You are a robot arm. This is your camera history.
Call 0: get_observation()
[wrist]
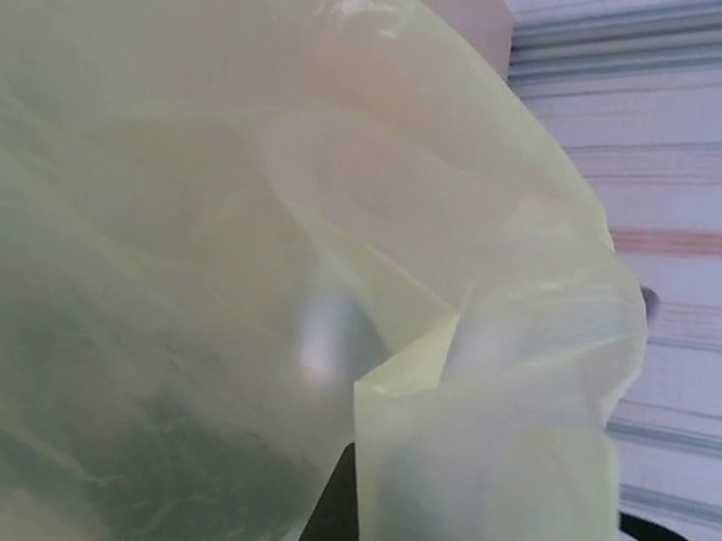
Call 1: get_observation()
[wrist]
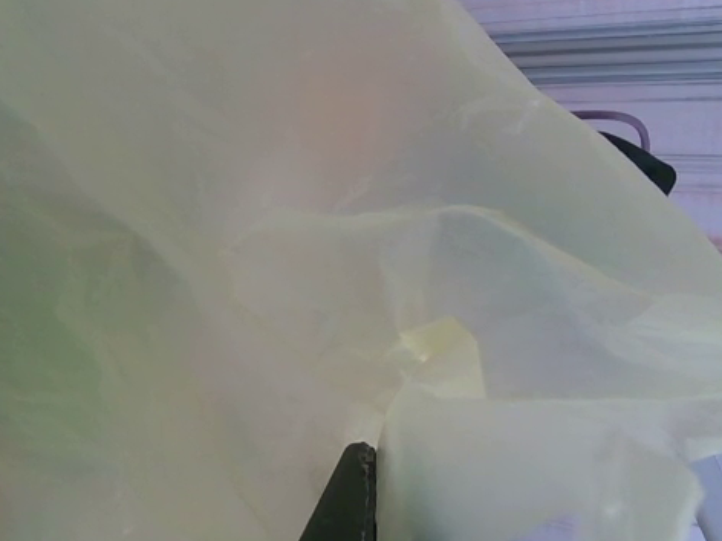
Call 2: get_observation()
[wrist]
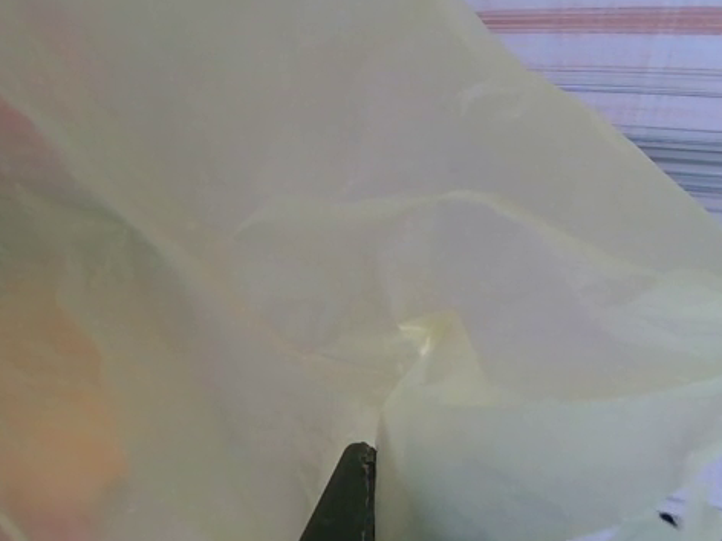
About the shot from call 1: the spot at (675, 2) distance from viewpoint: 670 mm
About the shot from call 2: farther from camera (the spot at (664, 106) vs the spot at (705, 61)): The spot at (664, 106)
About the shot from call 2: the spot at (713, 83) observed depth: 650 mm
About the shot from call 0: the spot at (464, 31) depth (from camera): 631 mm
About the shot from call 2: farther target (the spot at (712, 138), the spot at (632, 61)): The spot at (712, 138)
